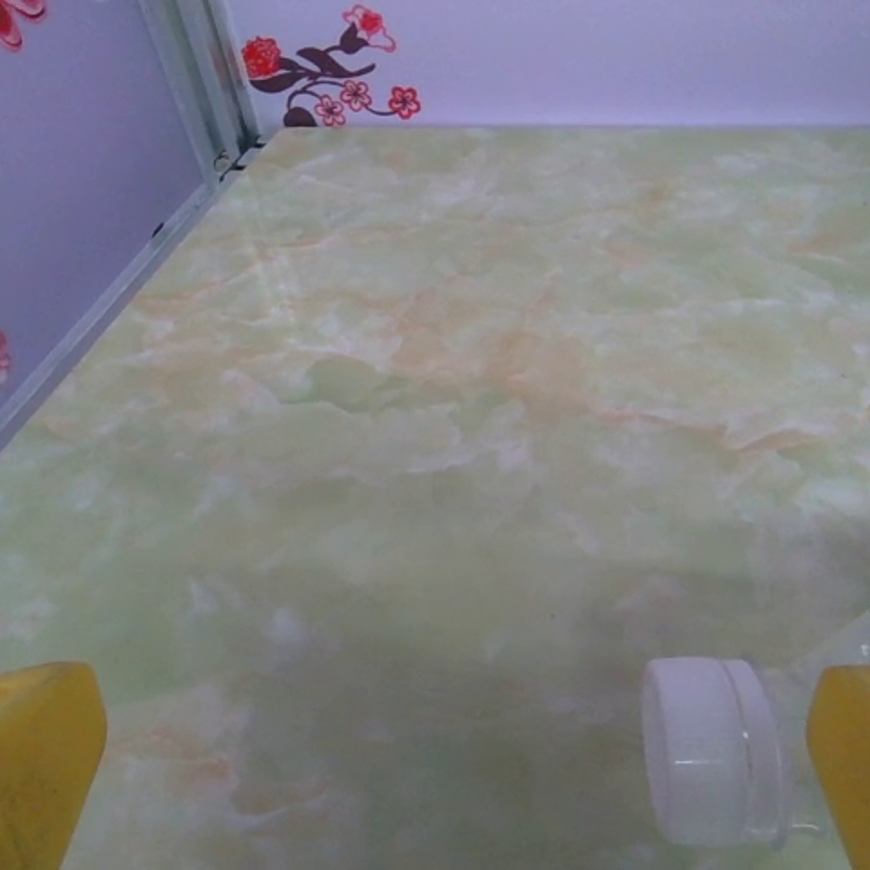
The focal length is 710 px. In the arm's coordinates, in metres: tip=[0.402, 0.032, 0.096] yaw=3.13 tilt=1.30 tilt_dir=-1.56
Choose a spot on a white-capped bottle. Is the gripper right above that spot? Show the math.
White-capped bottle: pixel (707, 747)
Going straight down, the gripper lands at: (487, 841)
Offset right in the picture ≈ 0.039 m
Offset up in the picture ≈ 0.001 m
Picture right, in the arm's axes = (cos(yaw), sin(yaw)) = (cos(3.13), sin(3.13)) = (-1.000, 0.012)
Picture up, in the arm's axes = (-sin(yaw), cos(yaw)) = (-0.012, -1.000)
Move = offset right * picture right + offset up * picture up = 0.039 * (-1.000, 0.012) + 0.001 * (-0.012, -1.000) = (-0.039, -0.001) m
New position = tip + move = (0.402, 0.032) + (-0.039, -0.001) = (0.363, 0.031) m
Length of the move = sqrt((-0.039)^2 + (-0.001)^2) = 0.039 m
Lined up (within 0.02 m)? 0.039 >= 0.02, so no
